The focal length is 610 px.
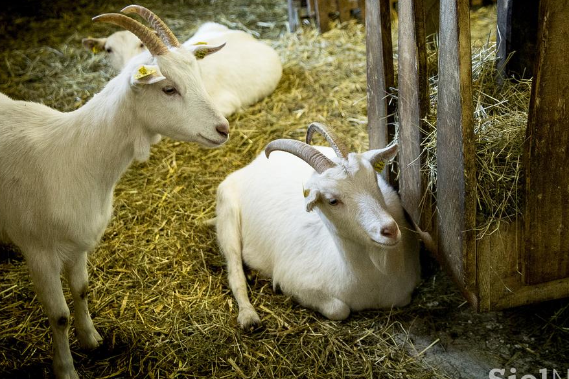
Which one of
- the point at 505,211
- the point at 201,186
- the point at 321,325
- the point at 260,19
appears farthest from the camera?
the point at 260,19

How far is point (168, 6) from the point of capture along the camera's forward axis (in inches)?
366

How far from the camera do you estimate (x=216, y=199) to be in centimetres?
492

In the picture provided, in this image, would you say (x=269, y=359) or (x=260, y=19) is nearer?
(x=269, y=359)

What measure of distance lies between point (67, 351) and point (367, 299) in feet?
5.96

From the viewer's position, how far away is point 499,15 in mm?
3770

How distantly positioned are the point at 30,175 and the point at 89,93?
3450 millimetres

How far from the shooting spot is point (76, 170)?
11.1 feet

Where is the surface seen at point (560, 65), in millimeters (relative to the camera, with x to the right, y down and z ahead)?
(1230, -555, 2685)

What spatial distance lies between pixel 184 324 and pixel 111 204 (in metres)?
0.92

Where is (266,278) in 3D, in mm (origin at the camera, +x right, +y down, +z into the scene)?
(-129, 646, 4433)

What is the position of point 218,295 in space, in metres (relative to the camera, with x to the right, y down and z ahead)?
(-0.46, 0.74, 4.23)

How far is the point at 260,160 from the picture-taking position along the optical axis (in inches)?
190

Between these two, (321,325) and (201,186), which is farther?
(201,186)

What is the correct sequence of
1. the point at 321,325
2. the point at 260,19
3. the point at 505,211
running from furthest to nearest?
the point at 260,19 → the point at 321,325 → the point at 505,211

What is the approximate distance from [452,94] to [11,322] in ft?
10.2

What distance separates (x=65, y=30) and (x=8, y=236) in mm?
5780

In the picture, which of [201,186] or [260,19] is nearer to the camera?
[201,186]

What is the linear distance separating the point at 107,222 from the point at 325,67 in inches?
153

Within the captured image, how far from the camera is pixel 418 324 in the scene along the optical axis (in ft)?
12.5

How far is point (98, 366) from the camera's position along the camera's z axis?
371cm

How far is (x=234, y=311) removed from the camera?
4.06 m

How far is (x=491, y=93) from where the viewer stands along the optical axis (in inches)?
148
